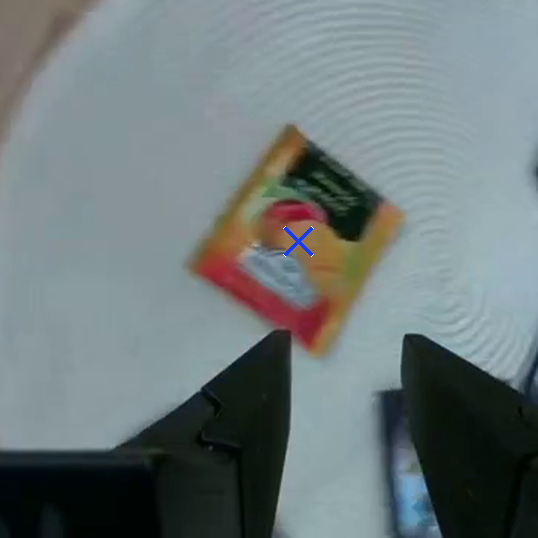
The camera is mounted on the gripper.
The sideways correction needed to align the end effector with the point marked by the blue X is 17 mm left.
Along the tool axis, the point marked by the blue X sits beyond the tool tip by 102 mm.
